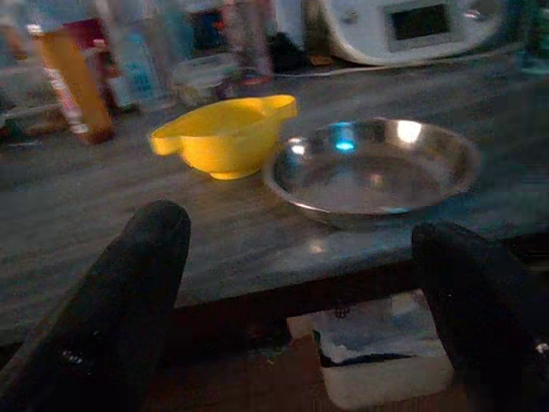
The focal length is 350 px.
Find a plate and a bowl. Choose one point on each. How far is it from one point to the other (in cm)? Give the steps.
Plate: pixel (375, 172), depth: about 28.8 cm
Bowl: pixel (226, 137), depth: about 28.8 cm
Gap in the image plane: about 12.6 cm
Depth gap = 28.8 - 28.8 = 0.0 cm
Distance = sqrt(gap in the image plane^2 + depth gap^2) = sqrt(12.6^2 + 0.0^2) = 12.6 cm
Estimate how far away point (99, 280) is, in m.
0.064
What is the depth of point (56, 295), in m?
0.236
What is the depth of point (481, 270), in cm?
7.0
